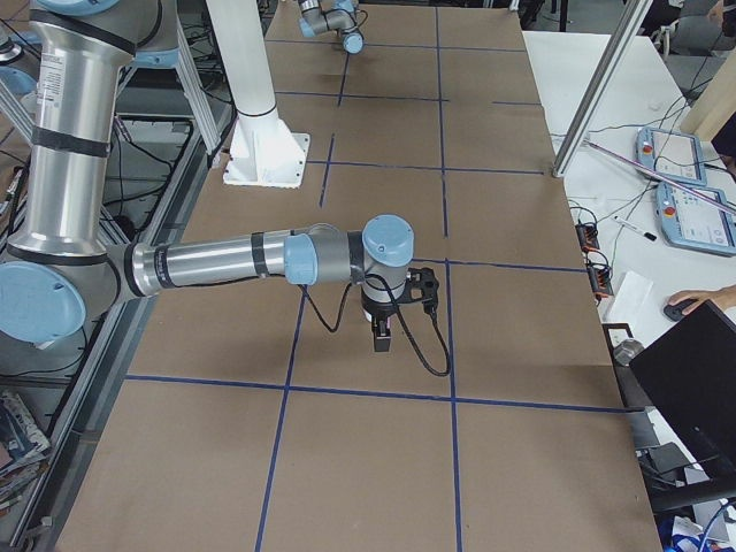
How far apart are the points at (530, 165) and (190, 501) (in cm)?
140.5
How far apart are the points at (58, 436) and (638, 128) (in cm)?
263.3
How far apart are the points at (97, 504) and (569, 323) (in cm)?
117.5
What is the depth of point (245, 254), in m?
0.729
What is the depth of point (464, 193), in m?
1.398
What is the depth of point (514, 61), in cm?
187.2
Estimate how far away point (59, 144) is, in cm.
54.1
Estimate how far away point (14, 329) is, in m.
0.562
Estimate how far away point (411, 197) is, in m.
1.392
